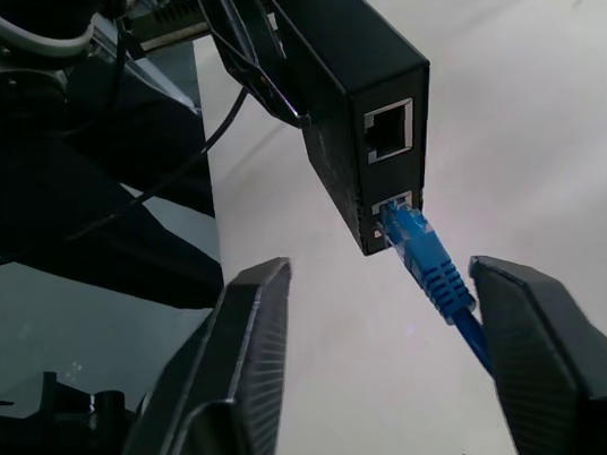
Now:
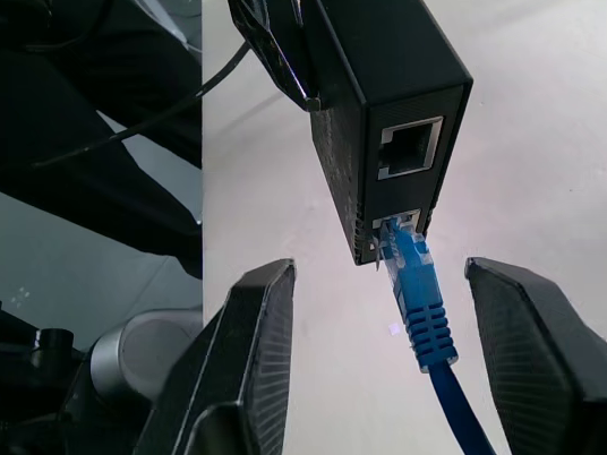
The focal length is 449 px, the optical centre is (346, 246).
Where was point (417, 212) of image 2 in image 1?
moved
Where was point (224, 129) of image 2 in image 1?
[230, 174]
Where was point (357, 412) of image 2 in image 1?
[385, 412]
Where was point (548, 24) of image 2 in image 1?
[510, 23]
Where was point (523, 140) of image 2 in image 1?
[504, 133]
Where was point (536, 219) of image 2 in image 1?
[526, 203]
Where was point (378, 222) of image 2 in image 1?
moved
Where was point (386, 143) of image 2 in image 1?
moved
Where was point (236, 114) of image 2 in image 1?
[239, 159]
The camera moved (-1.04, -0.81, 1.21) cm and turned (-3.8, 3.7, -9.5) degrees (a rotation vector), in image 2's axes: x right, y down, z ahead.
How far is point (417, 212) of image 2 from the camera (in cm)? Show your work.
Match in image 1: it moved, so can't triangulate
Estimated depth ≈ 10.3 cm
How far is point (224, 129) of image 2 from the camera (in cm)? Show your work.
Match in image 1: (230, 174)
Lens distortion: small
With the camera's turn undone = (230, 174) rotated by (3.8, -3.7, 9.5) degrees = (213, 120)
Disparity in x = 213 - 224 = -11 px
Pixels from centre = 213 - 346 = -133 px
Depth = (focal length · move right - pixels from centre · move ahead) / disparity = (449 · (-1.04) - (-133) · 1.21) / (-11) = (-466.96 - (-160.93)) / (-11) = -306.03 / (-11) = 27.8 cm
